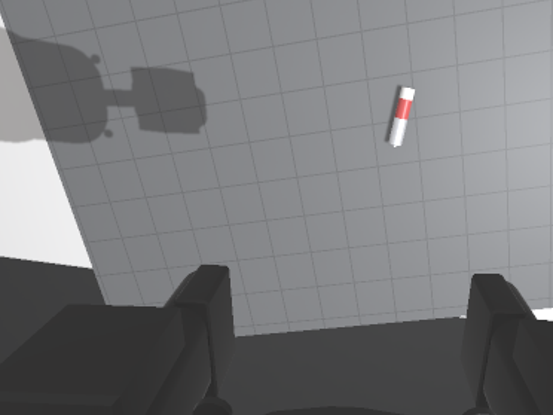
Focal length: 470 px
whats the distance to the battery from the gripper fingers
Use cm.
~27.0 cm
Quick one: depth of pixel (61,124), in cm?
~39.8 cm
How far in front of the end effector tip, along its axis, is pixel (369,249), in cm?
~27.6 cm
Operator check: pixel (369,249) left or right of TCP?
right
